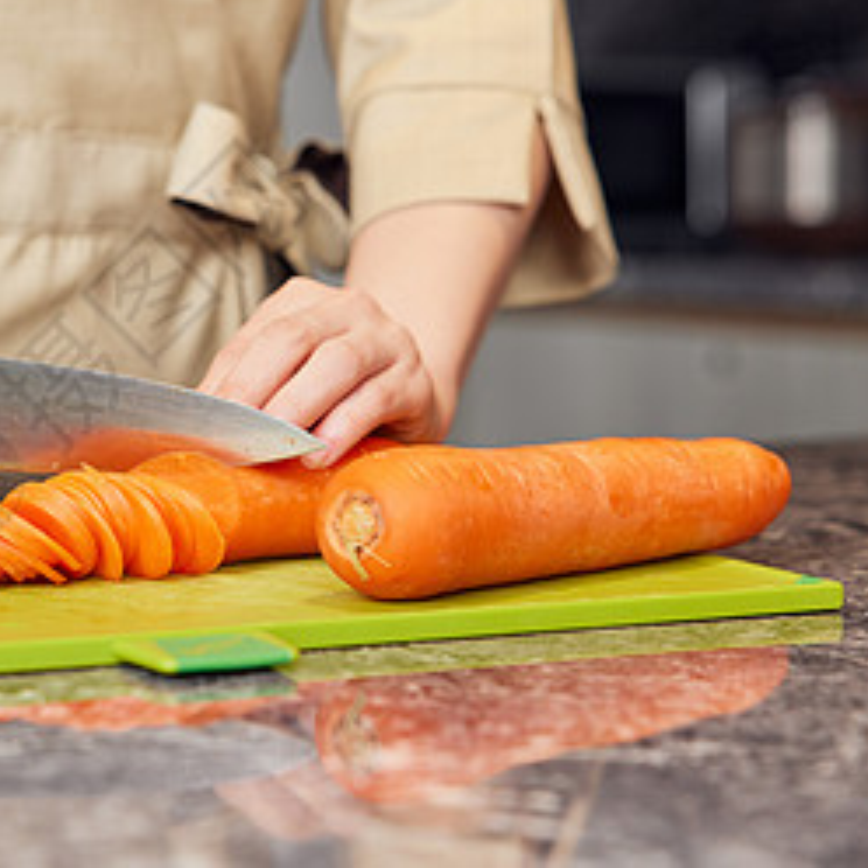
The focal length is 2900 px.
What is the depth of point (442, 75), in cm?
124.1
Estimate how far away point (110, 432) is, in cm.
106.3
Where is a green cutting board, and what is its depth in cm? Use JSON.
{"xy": [236, 607], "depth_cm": 95.0}
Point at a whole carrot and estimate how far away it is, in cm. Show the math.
Pixel: (540, 509)
Edges: (320, 533), (789, 484)
Size in the image = √((789 - 320)² + (533 - 484)²) = 472 px
Actual size ≈ 16.0 cm
Distance from the camera = focal length × actual size / size in the image = 2900 × 16.0 / 472 = 98.3 cm
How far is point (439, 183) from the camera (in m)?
1.200
